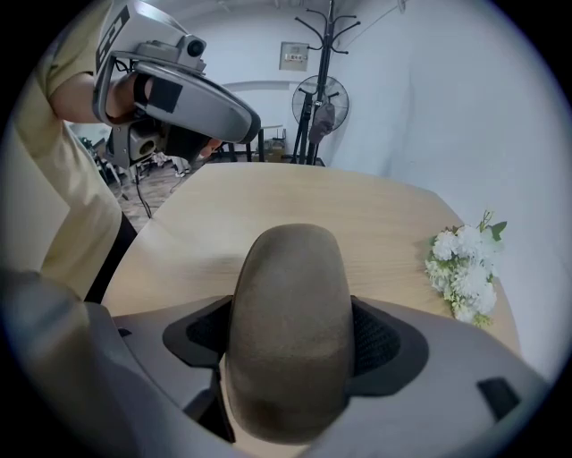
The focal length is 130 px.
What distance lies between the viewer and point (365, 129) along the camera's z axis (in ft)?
3.649

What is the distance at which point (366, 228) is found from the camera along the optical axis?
24.0 cm

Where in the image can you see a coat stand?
(323,66)

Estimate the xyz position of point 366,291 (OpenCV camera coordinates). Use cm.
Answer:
(10.3, 8.2, 15.6)

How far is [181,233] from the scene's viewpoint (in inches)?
8.09

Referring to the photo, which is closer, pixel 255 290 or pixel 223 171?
pixel 255 290

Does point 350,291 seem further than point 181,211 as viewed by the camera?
No

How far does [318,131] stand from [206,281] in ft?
3.364

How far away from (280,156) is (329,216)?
263.7 cm

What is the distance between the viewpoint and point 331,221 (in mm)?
247

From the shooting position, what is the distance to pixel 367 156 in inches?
44.19

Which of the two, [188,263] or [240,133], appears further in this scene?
[188,263]

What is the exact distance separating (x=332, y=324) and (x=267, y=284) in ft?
0.153

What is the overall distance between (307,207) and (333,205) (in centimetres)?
6.0

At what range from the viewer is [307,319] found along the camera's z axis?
0.224 feet

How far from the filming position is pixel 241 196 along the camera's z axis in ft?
0.951

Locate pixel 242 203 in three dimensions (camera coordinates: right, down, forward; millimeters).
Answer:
(-97, -54, 272)

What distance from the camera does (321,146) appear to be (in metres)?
2.594
